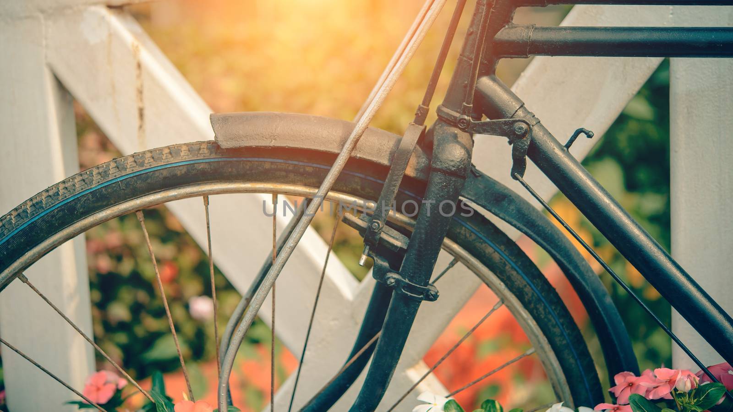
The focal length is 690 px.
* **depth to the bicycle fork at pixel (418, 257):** 0.66 m.
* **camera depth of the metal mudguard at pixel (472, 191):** 0.68 m.
